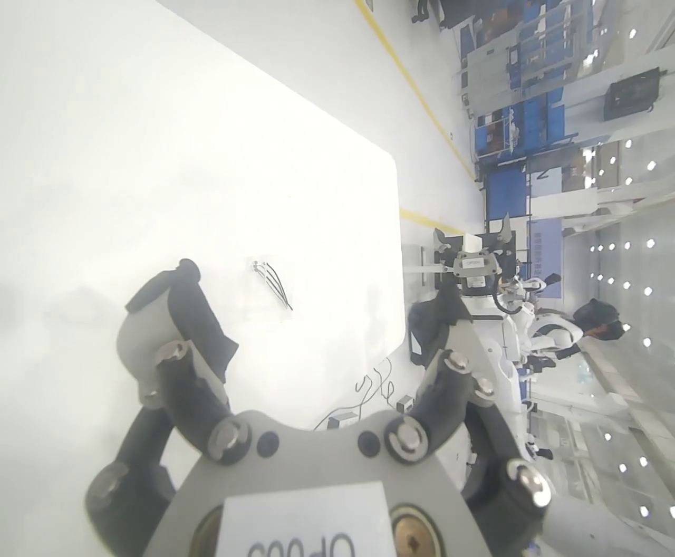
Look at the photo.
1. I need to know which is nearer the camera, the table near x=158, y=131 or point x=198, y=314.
point x=198, y=314
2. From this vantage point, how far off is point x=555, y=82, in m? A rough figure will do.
approx. 3.97 m
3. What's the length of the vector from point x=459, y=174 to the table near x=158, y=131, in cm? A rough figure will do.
approx. 514 cm
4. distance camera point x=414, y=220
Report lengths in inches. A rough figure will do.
approx. 107 in
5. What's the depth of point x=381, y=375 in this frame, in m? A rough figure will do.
approx. 2.09 m
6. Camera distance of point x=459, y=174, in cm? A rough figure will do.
approx. 432 cm
